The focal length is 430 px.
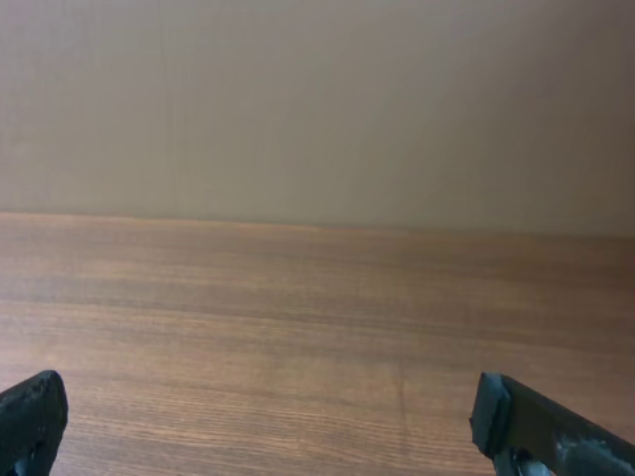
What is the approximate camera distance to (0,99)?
1.840 feet

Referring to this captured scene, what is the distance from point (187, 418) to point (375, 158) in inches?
16.12

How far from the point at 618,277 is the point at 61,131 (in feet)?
2.434

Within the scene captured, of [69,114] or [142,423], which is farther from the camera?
[69,114]

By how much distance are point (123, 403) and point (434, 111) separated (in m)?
0.481

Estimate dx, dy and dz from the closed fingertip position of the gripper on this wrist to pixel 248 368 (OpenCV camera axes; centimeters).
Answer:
(-5.0, 7.5, 26.4)

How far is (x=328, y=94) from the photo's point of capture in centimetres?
55.3

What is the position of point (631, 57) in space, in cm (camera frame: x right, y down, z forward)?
(36.1, -20.9, 52.8)

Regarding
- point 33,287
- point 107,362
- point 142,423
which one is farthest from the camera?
point 33,287

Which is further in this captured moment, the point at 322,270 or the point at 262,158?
the point at 262,158

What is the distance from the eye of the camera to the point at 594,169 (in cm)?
59.0

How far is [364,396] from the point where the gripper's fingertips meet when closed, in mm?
264

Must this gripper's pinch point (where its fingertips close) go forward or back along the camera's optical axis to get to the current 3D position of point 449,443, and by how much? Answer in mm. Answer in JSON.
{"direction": "forward", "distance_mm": 210}

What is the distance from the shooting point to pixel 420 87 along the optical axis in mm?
548

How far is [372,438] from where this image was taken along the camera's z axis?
304mm

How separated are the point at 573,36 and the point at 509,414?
1.863 ft

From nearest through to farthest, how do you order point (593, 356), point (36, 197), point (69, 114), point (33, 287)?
point (593, 356) → point (33, 287) → point (69, 114) → point (36, 197)

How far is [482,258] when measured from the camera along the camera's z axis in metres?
0.554

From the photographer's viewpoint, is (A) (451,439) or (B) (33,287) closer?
(A) (451,439)

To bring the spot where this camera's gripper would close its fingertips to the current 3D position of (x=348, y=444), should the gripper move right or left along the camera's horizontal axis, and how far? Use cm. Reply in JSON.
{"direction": "right", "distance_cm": 3.0}

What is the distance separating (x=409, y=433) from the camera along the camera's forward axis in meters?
0.310

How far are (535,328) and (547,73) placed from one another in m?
0.311

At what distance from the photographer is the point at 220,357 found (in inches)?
14.47

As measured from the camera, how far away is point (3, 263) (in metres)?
0.492

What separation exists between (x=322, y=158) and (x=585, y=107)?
328mm

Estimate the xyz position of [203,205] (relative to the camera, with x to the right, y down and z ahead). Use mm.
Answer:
(-171, -48, 627)

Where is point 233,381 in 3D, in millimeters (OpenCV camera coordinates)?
(-68, 116, 343)
